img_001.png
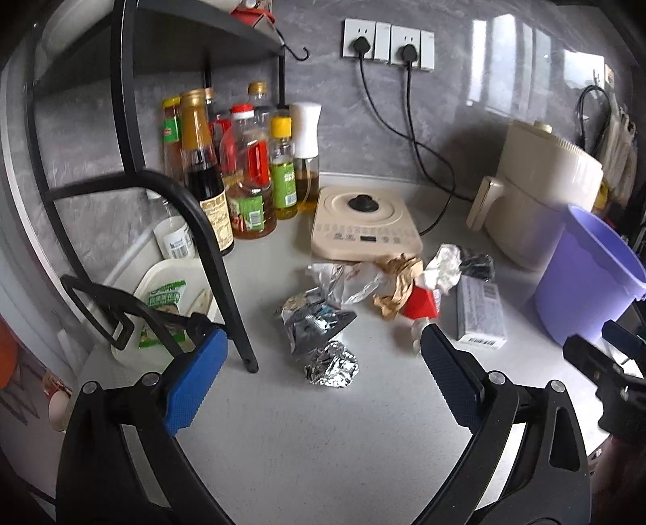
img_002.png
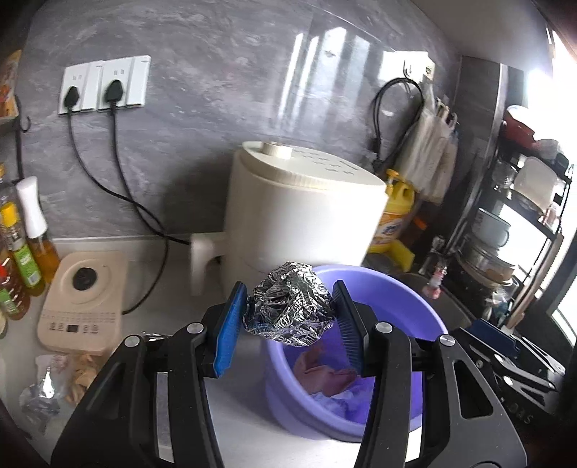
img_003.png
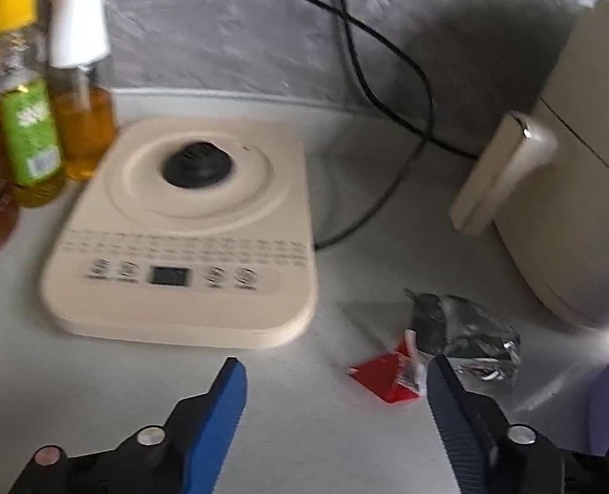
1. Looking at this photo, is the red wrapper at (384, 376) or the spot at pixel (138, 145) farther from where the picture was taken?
spot at pixel (138, 145)
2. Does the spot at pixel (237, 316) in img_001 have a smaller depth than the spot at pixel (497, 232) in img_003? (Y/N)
Y
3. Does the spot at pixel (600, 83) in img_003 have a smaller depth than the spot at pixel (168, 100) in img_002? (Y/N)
Y
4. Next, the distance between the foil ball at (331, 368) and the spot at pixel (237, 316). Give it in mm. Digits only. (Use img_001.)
97
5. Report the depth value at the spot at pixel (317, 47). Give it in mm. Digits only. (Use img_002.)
313
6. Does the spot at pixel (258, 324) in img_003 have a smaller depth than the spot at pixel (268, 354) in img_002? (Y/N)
N
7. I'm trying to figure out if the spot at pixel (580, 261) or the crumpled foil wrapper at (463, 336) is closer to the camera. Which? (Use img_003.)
crumpled foil wrapper at (463, 336)
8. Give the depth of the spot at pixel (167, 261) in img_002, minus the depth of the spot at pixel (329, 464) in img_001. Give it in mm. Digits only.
245
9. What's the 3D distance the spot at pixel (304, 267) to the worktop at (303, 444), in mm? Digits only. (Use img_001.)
236
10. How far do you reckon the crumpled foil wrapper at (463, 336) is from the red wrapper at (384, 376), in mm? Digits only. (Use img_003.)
52
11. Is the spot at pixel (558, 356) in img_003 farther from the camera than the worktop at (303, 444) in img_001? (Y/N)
Y
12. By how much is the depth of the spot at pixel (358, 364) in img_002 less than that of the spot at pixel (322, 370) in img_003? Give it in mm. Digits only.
139
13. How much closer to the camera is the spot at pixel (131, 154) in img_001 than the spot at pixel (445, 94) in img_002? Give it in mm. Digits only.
390
